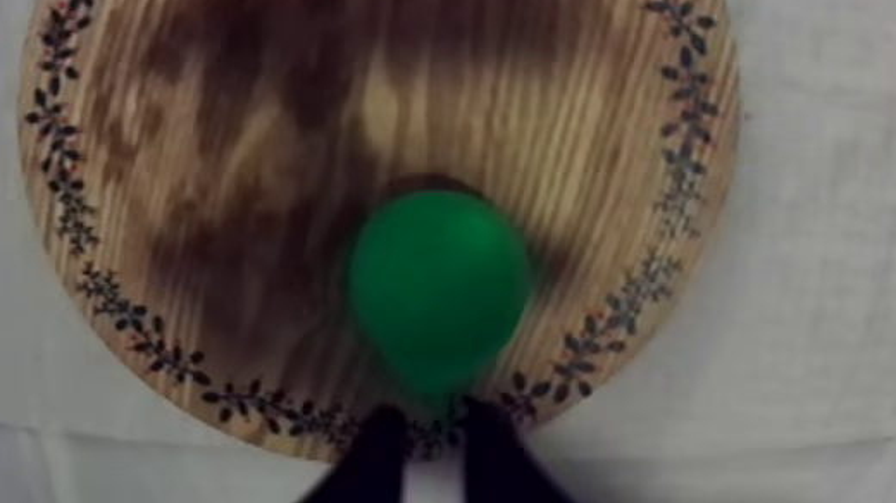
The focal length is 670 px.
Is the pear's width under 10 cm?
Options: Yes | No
Yes
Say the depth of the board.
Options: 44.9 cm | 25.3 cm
25.3 cm
